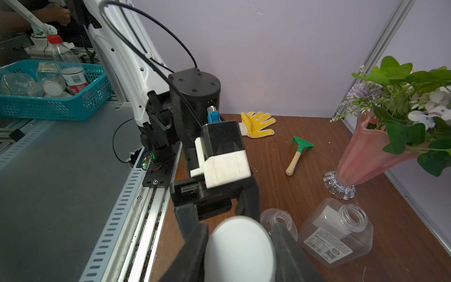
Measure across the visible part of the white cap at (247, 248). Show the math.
Physical span ~ 3.3 cm
Endpoints: (206, 248), (273, 248)
Span in pixels = 273 - 206 = 67 px
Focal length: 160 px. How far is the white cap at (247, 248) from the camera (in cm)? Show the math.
Depth = focal length * physical span / span in pixels = 160 * 3.3 / 67 = 7.9 cm
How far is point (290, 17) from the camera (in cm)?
53.2
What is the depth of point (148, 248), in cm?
35.1
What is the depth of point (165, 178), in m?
0.464
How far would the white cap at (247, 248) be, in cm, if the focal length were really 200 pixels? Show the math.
Depth = focal length * physical span / span in pixels = 200 * 3.3 / 67 = 9.9 cm
